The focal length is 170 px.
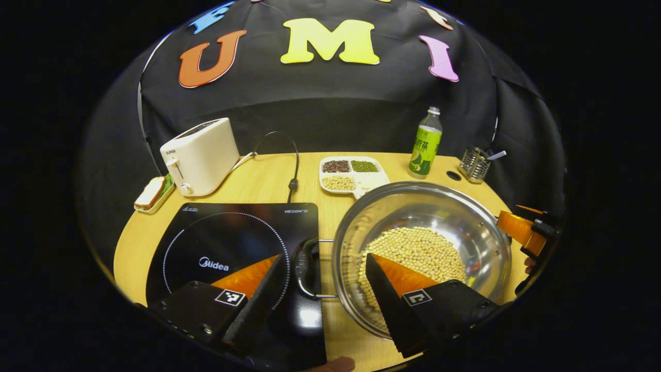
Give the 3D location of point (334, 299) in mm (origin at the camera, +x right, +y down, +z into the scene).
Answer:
(7, 146, 151)

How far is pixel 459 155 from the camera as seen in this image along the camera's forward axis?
56.3 cm

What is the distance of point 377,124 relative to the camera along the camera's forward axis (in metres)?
0.551

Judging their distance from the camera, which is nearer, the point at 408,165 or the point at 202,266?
the point at 202,266

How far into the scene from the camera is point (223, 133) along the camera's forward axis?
1.164 feet

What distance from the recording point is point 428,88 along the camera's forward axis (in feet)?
1.408

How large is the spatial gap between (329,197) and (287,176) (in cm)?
13.2

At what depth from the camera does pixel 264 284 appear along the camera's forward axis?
0.287 ft

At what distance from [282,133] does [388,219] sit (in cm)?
47.3

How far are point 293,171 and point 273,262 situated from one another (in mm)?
315

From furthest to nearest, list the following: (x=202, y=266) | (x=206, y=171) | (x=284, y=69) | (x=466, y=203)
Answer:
(x=284, y=69)
(x=206, y=171)
(x=466, y=203)
(x=202, y=266)

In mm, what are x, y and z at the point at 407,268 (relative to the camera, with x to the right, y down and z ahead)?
(64, 73, 108)

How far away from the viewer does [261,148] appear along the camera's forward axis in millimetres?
555

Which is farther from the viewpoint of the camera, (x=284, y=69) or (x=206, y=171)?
(x=284, y=69)

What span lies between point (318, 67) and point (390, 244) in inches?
23.12

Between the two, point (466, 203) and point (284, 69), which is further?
point (284, 69)

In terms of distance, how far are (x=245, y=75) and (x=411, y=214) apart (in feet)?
2.148

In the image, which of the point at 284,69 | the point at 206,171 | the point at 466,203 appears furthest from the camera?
the point at 284,69

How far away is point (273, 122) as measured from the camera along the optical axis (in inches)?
20.07

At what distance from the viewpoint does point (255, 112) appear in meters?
0.477

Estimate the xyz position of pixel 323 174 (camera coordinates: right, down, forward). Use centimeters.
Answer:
(-1.2, -3.5, 36.3)

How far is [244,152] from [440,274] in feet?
2.231

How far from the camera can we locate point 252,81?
1.328 ft
